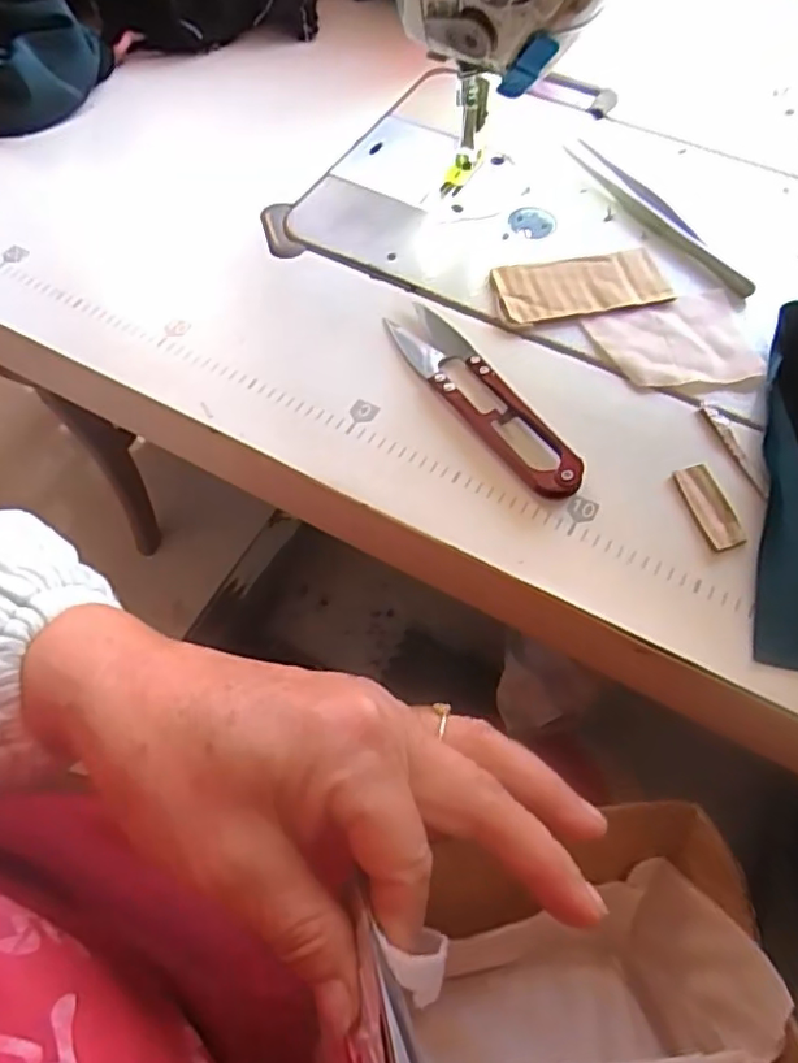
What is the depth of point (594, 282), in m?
0.344
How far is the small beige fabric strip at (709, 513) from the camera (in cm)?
28.5
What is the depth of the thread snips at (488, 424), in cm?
31.2
